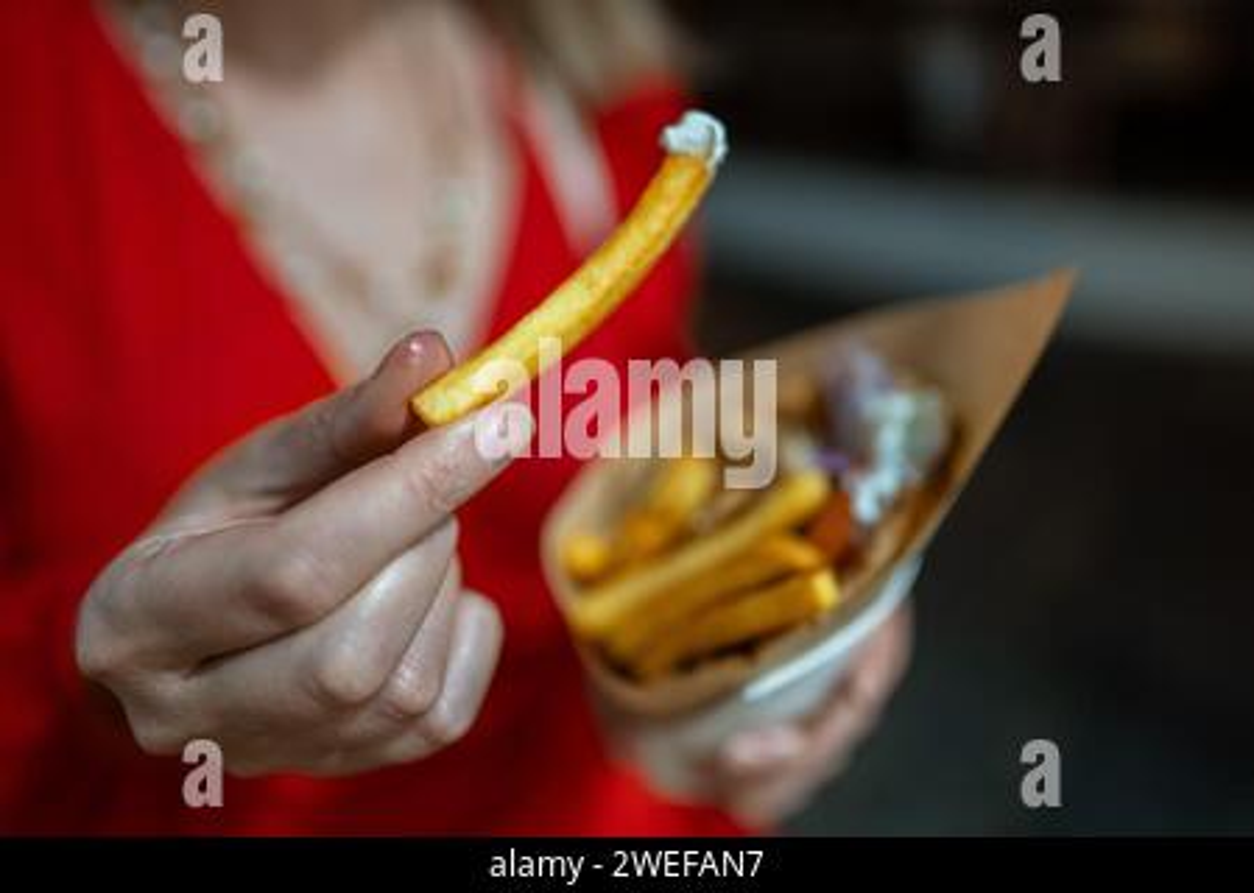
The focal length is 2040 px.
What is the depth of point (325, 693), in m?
0.43
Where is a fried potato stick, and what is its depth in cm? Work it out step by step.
Location: (590, 277)
Opposite edges: (434, 425), (724, 135)
Span in the image = √((724 - 434)² + (425 - 135)²) = 410 px
Real span ≈ 8.9 cm
Distance from the camera = focal length · real span / span in the image = 2040 · 8.9 / 410 = 44.3 cm
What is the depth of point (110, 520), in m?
0.64
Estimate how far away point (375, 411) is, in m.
0.42
